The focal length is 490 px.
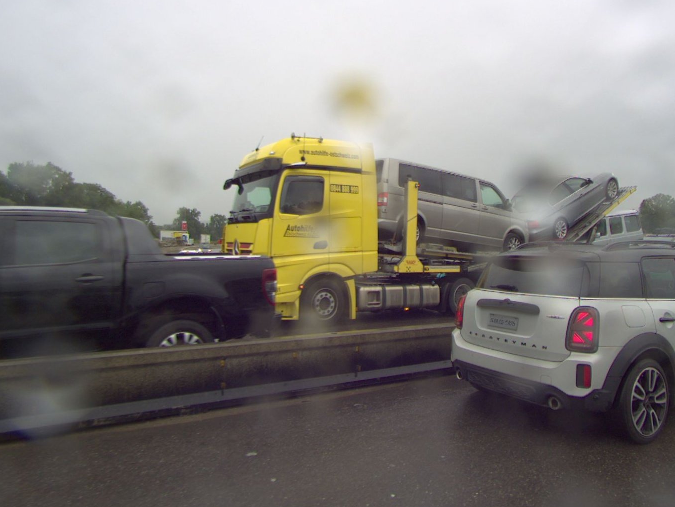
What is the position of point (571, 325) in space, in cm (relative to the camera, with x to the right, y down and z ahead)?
(172, 51, 355)

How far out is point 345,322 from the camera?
383 inches

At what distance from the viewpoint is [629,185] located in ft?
50.9

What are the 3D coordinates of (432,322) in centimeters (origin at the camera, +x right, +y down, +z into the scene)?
(80, 56, 412)

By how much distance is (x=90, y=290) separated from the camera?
4.81 m

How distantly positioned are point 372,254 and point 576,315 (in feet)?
21.9

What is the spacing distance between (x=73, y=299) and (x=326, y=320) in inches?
225

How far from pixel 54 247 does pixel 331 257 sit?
5455 millimetres

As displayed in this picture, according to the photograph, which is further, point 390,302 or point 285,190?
point 390,302

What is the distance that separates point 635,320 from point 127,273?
464 centimetres

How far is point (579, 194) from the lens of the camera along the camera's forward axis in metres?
14.4

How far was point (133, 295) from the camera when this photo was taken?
4928 mm

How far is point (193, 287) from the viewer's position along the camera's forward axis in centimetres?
524

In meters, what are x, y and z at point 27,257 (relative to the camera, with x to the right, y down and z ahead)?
(-2.94, 0.04, 4.78)

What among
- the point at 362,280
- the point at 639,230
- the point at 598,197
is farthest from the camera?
the point at 639,230

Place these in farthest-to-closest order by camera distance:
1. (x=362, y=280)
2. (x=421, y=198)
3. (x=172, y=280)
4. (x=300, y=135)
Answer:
(x=421, y=198) > (x=362, y=280) > (x=300, y=135) > (x=172, y=280)

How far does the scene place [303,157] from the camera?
952 cm

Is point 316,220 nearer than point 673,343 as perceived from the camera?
No

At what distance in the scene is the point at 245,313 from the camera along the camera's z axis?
586 centimetres

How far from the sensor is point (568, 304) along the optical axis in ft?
11.8

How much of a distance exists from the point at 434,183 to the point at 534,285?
747cm

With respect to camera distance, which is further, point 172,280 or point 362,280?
point 362,280

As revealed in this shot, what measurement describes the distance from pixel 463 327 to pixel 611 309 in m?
1.16
